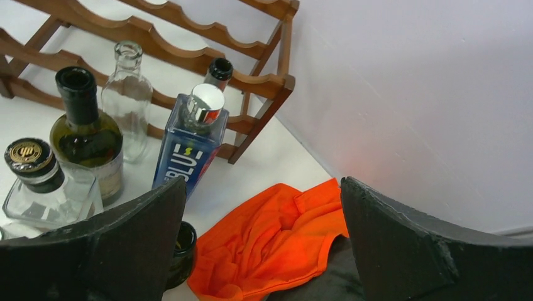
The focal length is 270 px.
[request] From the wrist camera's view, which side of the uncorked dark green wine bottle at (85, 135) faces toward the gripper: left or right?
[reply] Right.
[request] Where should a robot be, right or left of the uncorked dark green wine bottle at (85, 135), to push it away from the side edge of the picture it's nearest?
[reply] Left.
